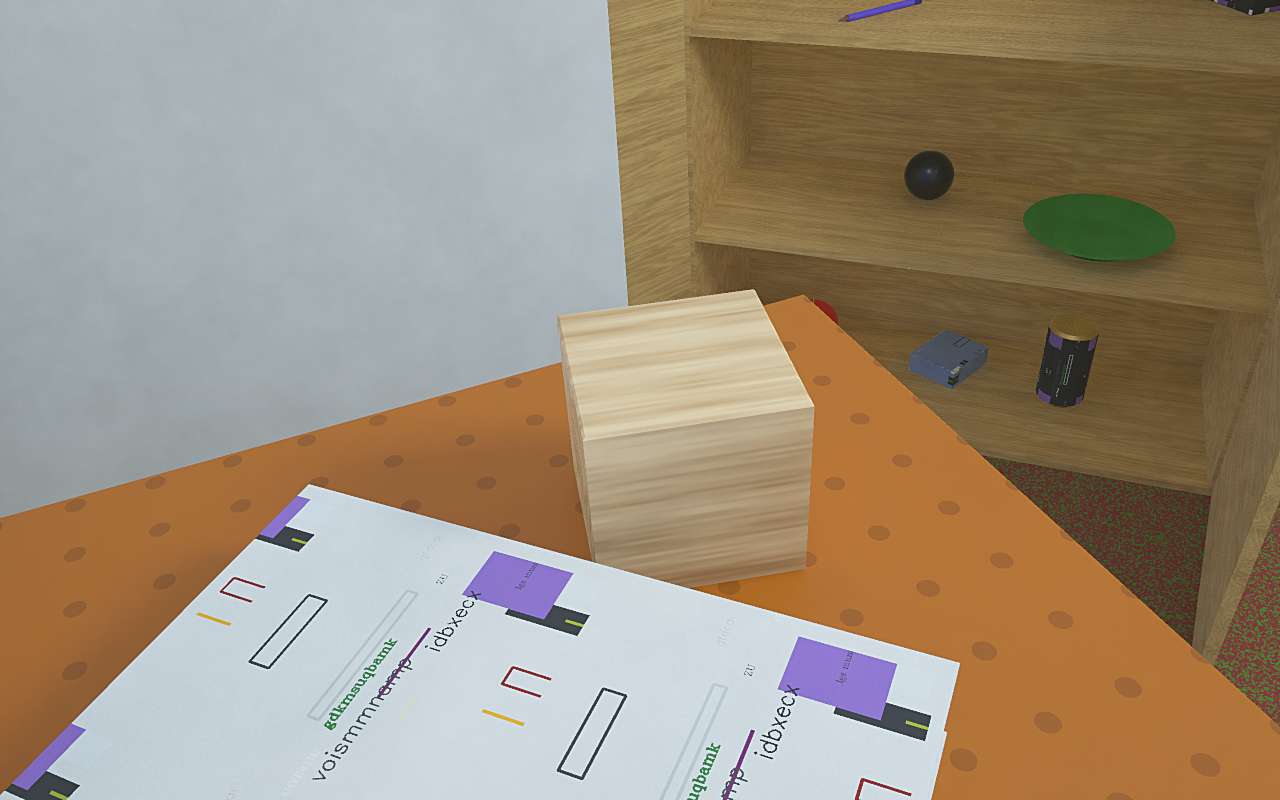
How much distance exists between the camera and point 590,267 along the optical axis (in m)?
0.676

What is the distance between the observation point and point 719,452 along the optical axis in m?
0.284

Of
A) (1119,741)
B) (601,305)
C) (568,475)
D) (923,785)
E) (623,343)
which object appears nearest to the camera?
(923,785)

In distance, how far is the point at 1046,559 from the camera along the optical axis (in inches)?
12.41

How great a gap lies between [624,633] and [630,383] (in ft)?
0.221

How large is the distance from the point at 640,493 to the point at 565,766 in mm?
77

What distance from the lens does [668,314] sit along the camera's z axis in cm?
31.9

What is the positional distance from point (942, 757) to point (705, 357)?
119 millimetres

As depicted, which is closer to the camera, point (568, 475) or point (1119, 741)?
point (1119, 741)

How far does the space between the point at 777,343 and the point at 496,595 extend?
0.104 metres

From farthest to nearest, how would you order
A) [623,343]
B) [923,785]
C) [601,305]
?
[601,305] → [623,343] → [923,785]

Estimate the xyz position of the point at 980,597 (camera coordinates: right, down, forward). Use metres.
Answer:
(0.096, 0.056, 0.305)

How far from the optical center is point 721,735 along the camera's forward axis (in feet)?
0.789

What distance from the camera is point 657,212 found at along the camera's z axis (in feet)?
4.581

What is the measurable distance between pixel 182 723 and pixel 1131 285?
1.263 meters

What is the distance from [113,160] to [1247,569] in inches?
40.04

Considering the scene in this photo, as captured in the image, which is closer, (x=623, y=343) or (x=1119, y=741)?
(x=1119, y=741)

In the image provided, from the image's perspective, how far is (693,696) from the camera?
249 millimetres

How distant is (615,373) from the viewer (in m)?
0.296

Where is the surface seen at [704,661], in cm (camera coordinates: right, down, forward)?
(1.5, 6.2, 25.7)

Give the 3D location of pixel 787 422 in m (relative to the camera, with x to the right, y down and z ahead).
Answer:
(0.038, 0.006, 0.283)

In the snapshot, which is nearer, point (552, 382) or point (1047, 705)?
point (1047, 705)

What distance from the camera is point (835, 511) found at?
0.336m
